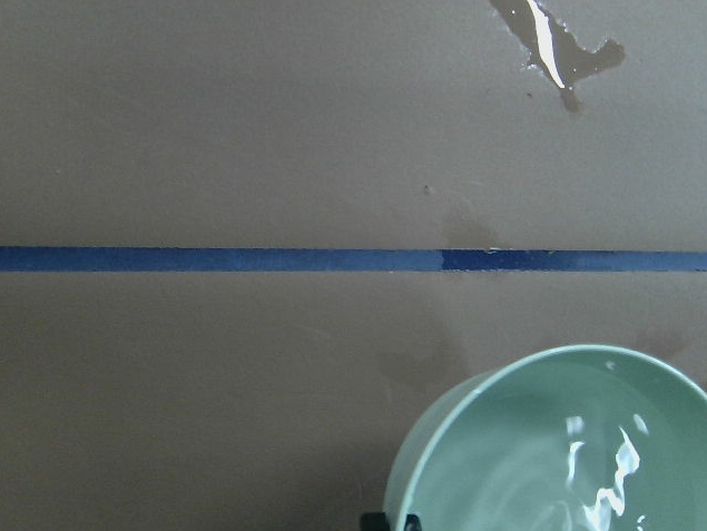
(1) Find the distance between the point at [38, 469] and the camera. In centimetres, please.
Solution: 20 centimetres
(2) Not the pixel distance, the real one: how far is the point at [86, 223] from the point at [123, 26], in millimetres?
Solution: 82 millimetres
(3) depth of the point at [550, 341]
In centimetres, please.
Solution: 24 centimetres
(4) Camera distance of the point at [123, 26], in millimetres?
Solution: 213 millimetres
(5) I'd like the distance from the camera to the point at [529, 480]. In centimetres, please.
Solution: 21 centimetres
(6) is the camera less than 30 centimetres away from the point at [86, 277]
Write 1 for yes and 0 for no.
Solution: 1
